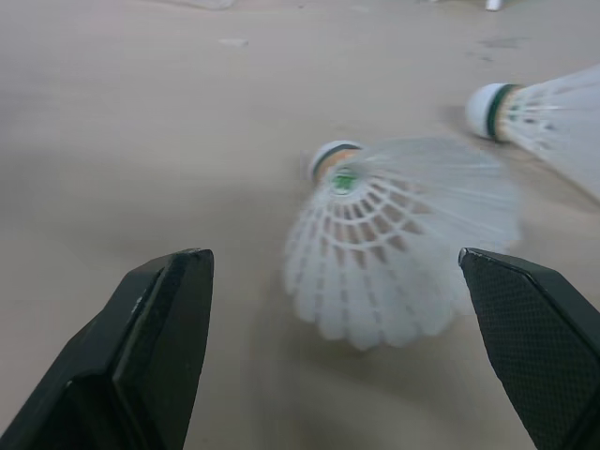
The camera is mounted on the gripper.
Query: Tell me the distance between the camera and the spot at pixel column 155, row 293. Give it in centimetres. No need to be exact. Leave out the unit.
Result: 7
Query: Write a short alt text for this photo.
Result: A gripper's two dark fingers reach toward a shuttlecock on a pale surface, with another one nearby.
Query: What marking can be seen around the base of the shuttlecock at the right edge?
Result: It has a dark green band next to a tan one.
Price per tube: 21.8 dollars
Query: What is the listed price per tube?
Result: 21.8 dollars
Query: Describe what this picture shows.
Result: Two white shuttlecocks lie on a light greyish surface, one of them ahead of a pair of dark gripper fingers, with parts of other white objects at the top edge.
